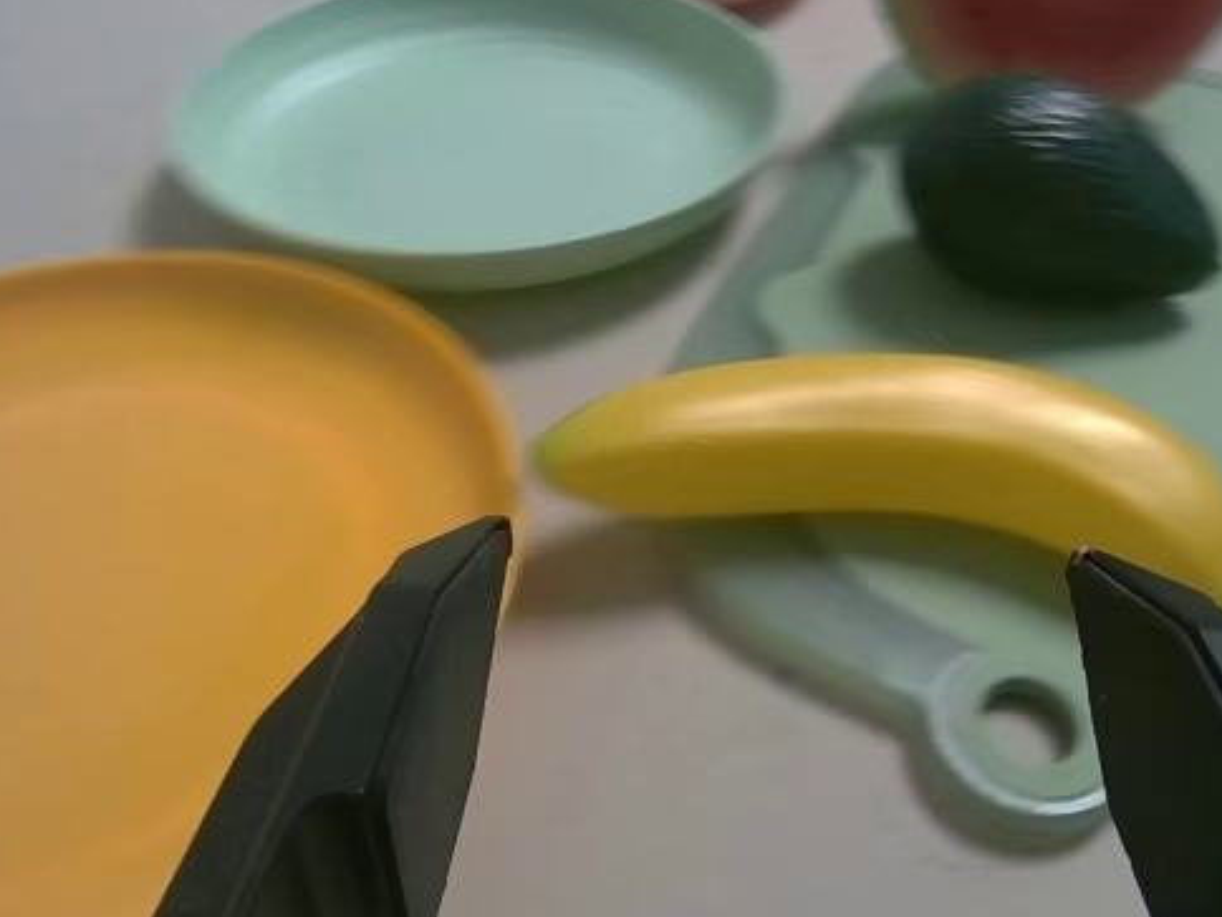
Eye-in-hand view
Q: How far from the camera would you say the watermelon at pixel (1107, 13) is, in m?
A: Estimated at 0.314 metres.
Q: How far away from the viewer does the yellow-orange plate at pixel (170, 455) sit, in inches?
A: Maybe 8.9 inches.
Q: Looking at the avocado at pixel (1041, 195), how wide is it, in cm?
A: It measures about 7.5 centimetres.
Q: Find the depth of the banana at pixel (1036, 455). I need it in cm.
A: About 19.5 centimetres.
